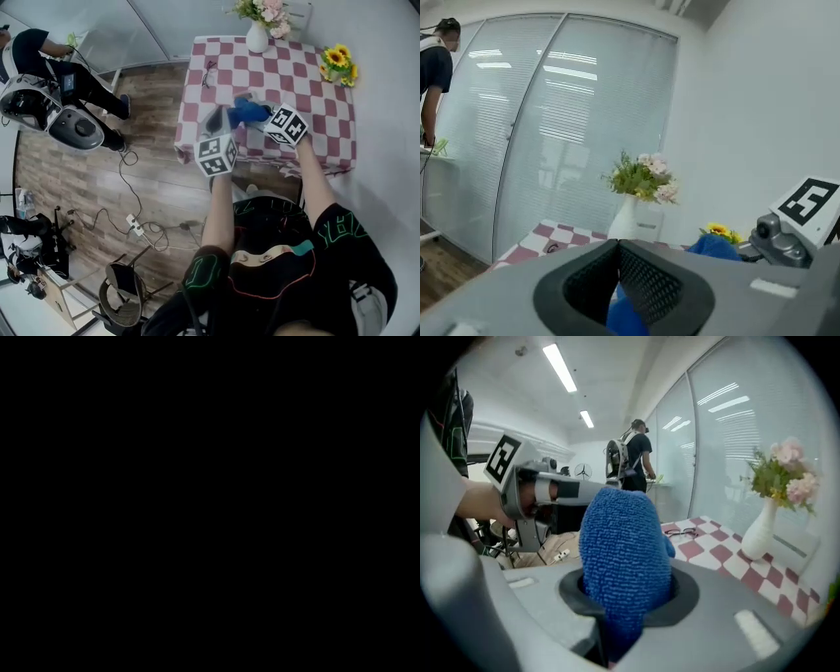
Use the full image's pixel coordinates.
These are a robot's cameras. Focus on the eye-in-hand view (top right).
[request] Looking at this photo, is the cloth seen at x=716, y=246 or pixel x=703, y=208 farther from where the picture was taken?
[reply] pixel x=703, y=208
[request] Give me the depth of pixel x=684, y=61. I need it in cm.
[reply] about 108.1 cm
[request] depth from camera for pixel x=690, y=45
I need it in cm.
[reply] about 110.1 cm
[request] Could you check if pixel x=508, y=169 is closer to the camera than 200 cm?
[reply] yes
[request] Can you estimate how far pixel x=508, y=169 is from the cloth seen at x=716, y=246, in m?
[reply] about 1.208 m
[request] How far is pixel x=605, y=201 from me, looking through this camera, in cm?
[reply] about 97.5 cm
